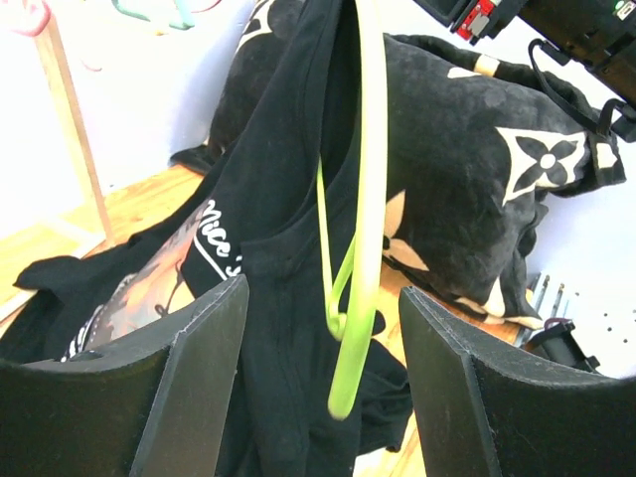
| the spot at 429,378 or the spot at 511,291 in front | spot at 429,378 |
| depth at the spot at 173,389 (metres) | 0.078 |
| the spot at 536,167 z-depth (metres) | 0.518 |
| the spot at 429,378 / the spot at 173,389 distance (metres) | 0.064 |
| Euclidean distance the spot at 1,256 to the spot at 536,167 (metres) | 0.762 |
